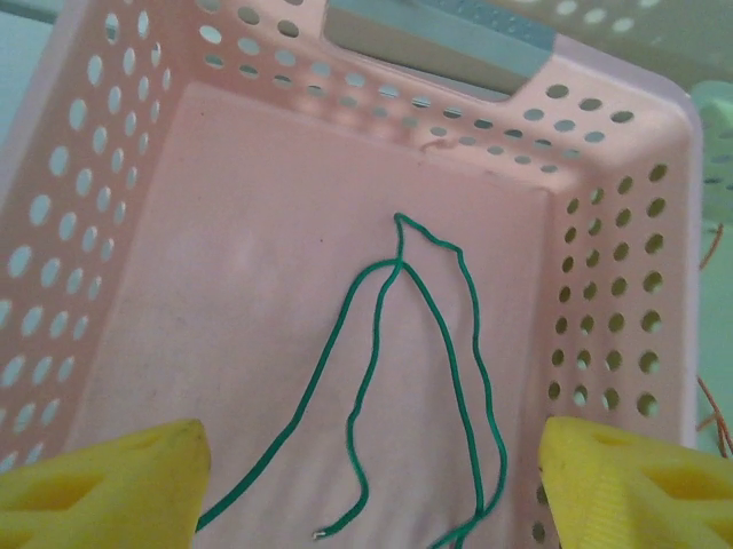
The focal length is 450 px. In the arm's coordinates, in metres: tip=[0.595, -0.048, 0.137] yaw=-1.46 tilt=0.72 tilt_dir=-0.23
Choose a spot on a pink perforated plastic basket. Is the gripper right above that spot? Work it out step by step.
Pink perforated plastic basket: pixel (69, 285)
Going straight down, the gripper lands at: (306, 409)
Gap right in the image ≈ -0.083 m
Gap up in the image ≈ 0.042 m
Image right, in the arm's axes = (cos(yaw), sin(yaw)) = (cos(-1.46), sin(-1.46)) = (0.111, -0.994)
Image up, in the arm's axes = (-sin(yaw), cos(yaw)) = (0.994, 0.111)
Move = gap right × image right + gap up × image up = -0.083 × (0.111, -0.994) + 0.042 × (0.994, 0.111) = (0.033, 0.087) m
Target = tip + move = (0.595, -0.048) + (0.033, 0.087) = (0.628, 0.039) m
Distance to move = √(0.033² + 0.087²) = 0.093 m
Lined up (within 0.02 m)? 0.093 ≥ 0.02, so no
